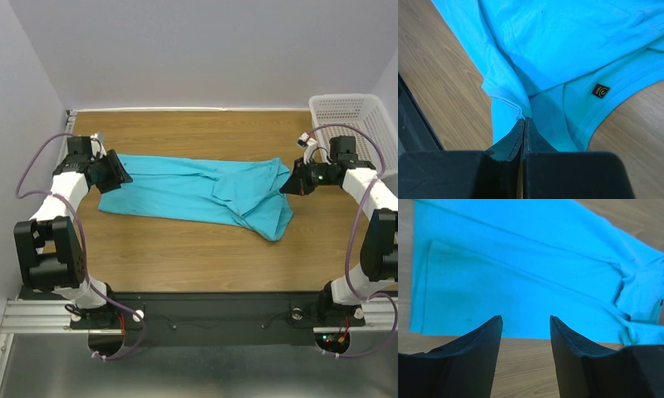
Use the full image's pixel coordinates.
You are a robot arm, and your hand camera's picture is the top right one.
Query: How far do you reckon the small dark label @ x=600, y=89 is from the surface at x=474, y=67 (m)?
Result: 0.241 m
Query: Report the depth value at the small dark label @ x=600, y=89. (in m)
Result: 0.208 m
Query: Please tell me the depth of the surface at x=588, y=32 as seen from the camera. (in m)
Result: 0.213 m
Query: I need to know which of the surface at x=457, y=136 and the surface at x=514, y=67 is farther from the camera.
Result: The surface at x=457, y=136
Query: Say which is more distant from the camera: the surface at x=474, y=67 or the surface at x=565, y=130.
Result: The surface at x=474, y=67
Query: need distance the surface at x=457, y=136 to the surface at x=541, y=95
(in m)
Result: 0.226 m
